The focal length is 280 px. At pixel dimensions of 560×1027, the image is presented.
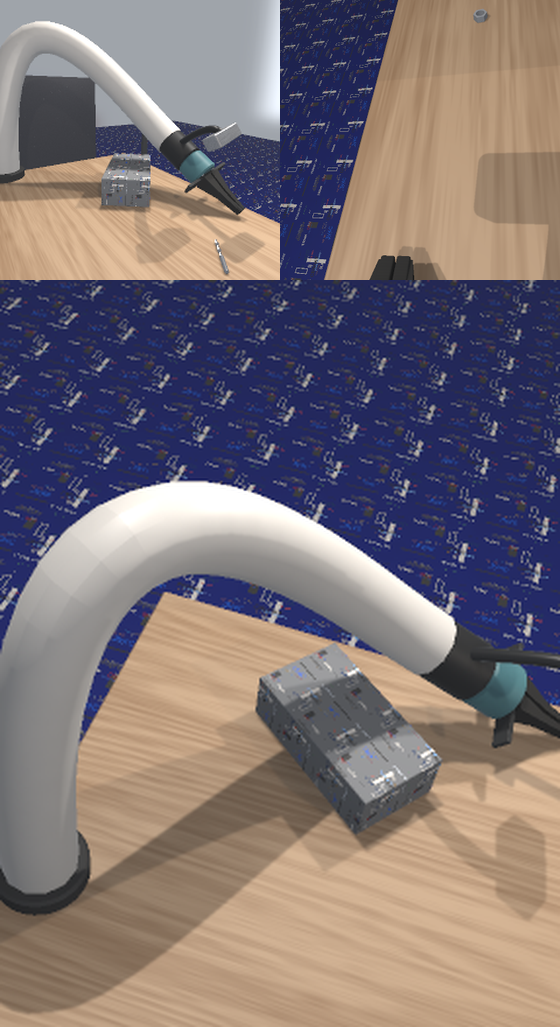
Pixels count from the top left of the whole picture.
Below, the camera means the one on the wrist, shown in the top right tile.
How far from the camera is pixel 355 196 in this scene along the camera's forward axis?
175 mm

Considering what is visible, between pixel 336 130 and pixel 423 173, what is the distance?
45.79 inches

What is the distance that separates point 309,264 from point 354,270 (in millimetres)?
959

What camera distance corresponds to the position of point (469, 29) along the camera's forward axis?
22.9 centimetres

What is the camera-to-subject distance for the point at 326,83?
146.1 cm

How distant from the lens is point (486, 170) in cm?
16.1

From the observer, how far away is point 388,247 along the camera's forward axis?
6.01 inches

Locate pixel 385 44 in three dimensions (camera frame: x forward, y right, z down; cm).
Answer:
(150.3, -17.7, -49.4)

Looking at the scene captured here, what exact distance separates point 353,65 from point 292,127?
429 millimetres

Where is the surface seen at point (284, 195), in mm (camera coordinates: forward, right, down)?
(1160, -542, 224)

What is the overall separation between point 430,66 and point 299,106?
134.4 cm

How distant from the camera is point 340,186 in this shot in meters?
1.11

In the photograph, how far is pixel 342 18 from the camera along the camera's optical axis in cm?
174.3

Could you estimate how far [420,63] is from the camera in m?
0.22
